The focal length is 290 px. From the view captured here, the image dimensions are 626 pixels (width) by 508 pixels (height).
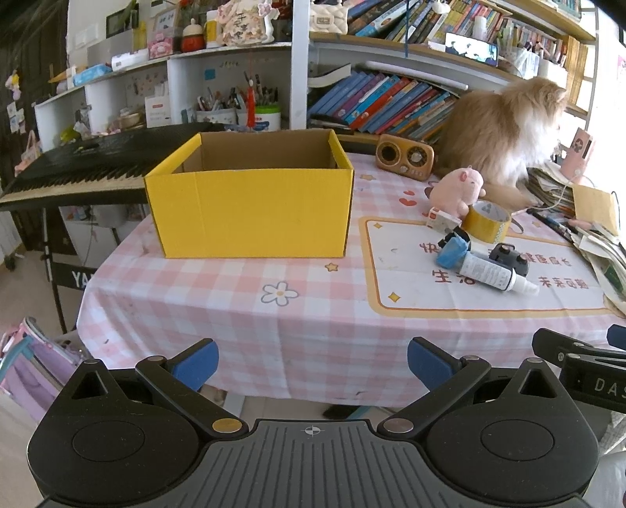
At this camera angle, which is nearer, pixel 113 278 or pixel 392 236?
pixel 113 278

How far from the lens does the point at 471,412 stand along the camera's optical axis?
0.059 metres

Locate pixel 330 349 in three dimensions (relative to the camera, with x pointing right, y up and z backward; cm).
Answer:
(1.7, -8.6, -30.6)

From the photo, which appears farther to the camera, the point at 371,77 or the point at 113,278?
the point at 371,77

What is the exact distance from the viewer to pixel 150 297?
0.967 ft

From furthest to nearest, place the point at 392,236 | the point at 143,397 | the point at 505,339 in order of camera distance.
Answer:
the point at 392,236 > the point at 505,339 > the point at 143,397

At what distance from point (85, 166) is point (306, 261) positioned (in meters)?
0.765

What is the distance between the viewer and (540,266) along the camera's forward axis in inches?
14.87

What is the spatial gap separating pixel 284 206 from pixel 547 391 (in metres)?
0.290

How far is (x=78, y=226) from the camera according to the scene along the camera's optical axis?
1.021 meters

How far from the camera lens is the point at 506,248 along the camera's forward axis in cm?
33.2

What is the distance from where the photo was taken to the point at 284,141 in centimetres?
45.3

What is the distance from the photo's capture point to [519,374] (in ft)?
0.233

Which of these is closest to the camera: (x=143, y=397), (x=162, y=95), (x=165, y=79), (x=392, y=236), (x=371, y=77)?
(x=143, y=397)

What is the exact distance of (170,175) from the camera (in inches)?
10.90

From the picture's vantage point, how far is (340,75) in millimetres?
643

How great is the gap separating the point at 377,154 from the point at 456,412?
0.641 meters

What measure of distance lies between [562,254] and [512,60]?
1.772ft

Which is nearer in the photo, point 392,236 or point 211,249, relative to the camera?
point 211,249

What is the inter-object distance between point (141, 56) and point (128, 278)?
0.839 metres

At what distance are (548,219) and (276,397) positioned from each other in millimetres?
672

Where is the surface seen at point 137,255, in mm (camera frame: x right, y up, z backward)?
(-243, 19, -349)

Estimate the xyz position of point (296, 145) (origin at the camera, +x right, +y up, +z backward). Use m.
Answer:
(-0.030, 0.208, -0.459)
